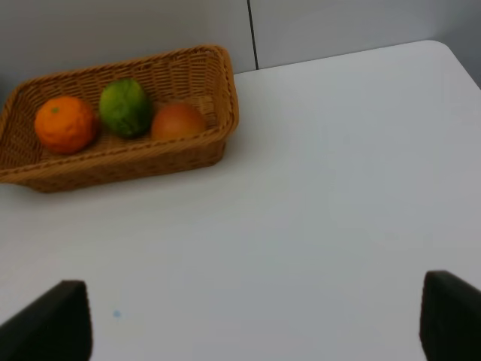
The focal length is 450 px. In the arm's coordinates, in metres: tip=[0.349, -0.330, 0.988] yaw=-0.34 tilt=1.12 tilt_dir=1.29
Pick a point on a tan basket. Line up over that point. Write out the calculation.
Tan basket: pixel (113, 169)
Going straight down, the gripper lands: below the picture
Offset right in the picture ≈ -0.178 m
Offset up in the picture ≈ 0.303 m
Picture right, in the arm's axes = (cos(yaw), sin(yaw)) = (cos(-0.34), sin(-0.34)) = (0.943, -0.333)
Picture up, in the arm's axes = (-sin(yaw), cos(yaw)) = (0.333, 0.943)
Move = offset right · picture right + offset up · picture up = -0.178 · (0.943, -0.333) + 0.303 · (0.333, 0.943) = (-0.067, 0.345) m
Goal = tip + move = (0.349, -0.330) + (-0.067, 0.345) = (0.282, 0.015) m
Distance to move = √((-0.067)² + 0.345²) = 0.351 m
Lined up to begin with (within 0.02 m)? 0.351 ≥ 0.02, so no
